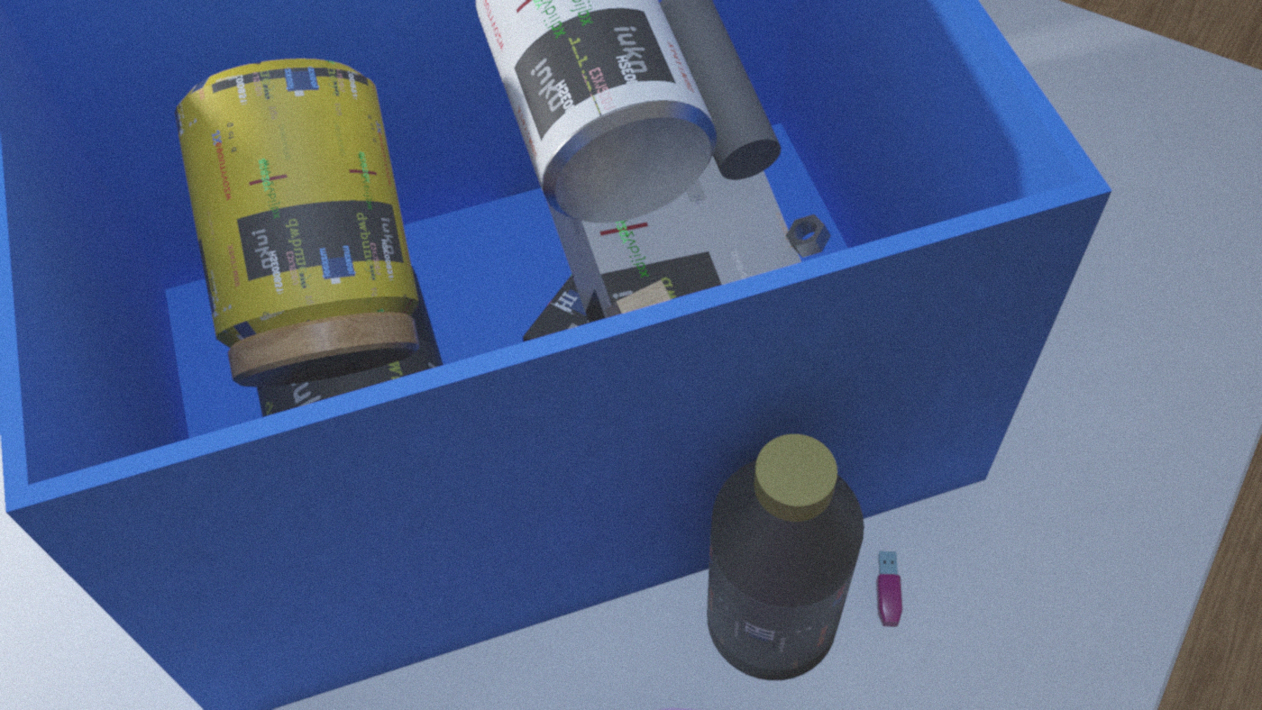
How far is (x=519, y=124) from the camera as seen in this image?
526 mm

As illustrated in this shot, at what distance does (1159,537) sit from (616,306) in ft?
0.97

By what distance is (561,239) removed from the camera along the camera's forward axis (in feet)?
1.95

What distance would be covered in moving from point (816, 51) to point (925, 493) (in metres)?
0.24

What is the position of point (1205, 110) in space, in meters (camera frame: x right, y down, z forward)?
(0.341, -0.145, 0.761)

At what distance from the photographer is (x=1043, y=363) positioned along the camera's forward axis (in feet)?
2.19

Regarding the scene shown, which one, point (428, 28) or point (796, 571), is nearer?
point (796, 571)

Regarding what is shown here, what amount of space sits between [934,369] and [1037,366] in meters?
0.17

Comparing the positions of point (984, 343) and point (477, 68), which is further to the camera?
point (477, 68)

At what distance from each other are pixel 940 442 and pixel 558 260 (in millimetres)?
242

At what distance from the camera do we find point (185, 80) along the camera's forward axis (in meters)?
0.60

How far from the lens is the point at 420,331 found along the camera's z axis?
1.996ft

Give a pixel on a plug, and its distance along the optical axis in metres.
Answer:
(889, 590), 0.593 metres

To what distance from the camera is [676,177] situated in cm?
52.8

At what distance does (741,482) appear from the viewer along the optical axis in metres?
0.51

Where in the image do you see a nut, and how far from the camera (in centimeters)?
(806,228), 57.4 centimeters

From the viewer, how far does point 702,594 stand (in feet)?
1.99

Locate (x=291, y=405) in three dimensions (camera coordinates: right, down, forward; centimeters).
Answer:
(-15.1, 2.3, 57.2)

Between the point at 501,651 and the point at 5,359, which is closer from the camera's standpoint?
the point at 5,359
